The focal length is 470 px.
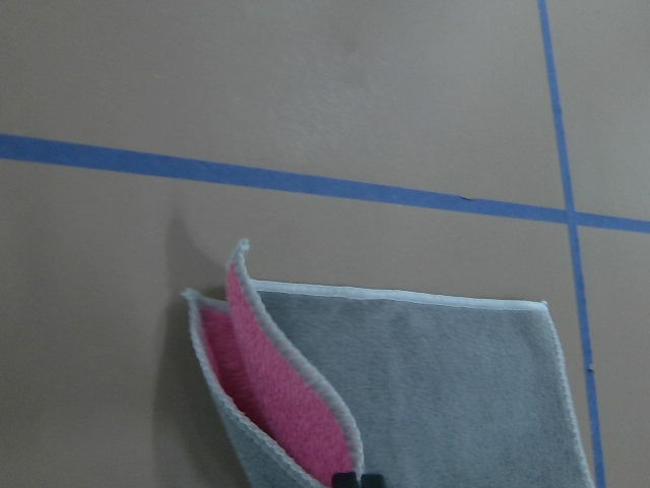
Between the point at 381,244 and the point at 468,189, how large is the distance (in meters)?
0.077

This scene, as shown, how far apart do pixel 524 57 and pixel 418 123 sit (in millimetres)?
122

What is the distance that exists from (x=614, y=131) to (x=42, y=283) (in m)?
0.408

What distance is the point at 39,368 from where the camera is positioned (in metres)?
0.177

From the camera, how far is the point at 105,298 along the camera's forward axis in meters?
0.191

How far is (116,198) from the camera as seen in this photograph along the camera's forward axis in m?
0.200

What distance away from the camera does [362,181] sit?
25.8cm

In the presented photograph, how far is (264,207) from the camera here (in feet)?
0.753

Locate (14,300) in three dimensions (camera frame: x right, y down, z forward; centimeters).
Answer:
(-11.7, 2.1, 17.7)

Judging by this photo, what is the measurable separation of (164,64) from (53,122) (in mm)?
56

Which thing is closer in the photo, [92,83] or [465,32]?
[92,83]

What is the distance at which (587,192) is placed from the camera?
13.63 inches

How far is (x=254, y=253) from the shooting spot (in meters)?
0.223

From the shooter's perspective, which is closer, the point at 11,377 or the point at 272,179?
the point at 11,377

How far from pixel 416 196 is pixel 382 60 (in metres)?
0.084

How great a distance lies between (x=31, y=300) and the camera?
0.180 m

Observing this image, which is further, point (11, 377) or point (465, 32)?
point (465, 32)

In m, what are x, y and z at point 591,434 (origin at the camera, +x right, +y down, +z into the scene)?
(0.171, 0.121, 0.301)

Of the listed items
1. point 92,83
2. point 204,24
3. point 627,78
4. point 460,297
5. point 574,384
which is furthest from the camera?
point 627,78

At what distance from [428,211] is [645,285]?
207mm

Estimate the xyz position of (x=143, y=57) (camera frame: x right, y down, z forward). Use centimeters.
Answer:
(-8.3, -8.6, 21.6)

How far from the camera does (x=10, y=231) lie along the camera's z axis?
0.592 feet

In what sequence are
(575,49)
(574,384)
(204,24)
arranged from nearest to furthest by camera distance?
(204,24) < (574,384) < (575,49)
